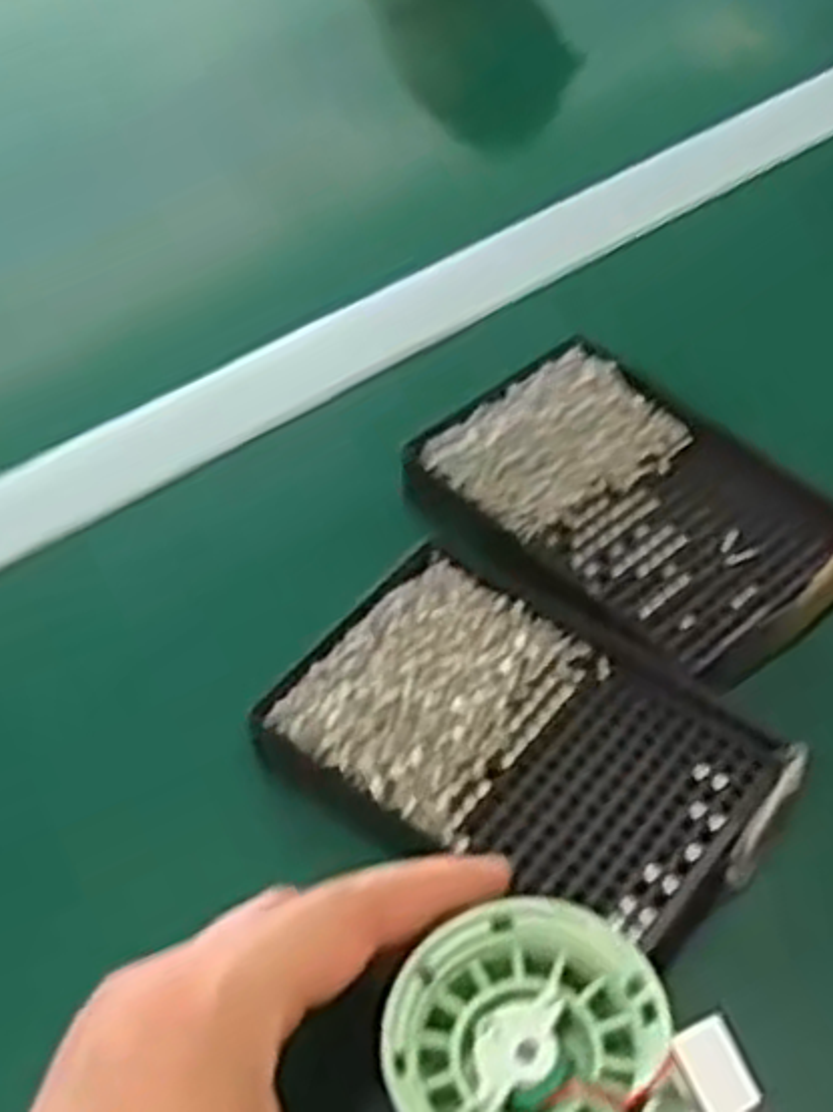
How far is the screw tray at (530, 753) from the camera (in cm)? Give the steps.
Opposite edges: (318, 647), (752, 876)
Physical span ≈ 14.3 cm
Span in pixels = √((752 - 318)² + (876 - 647)²) = 491 px
Focal length ≈ 1360 px
Distance = focal length · physical span / span in pixels = 1360 · 14.3 / 491 = 39.6 cm
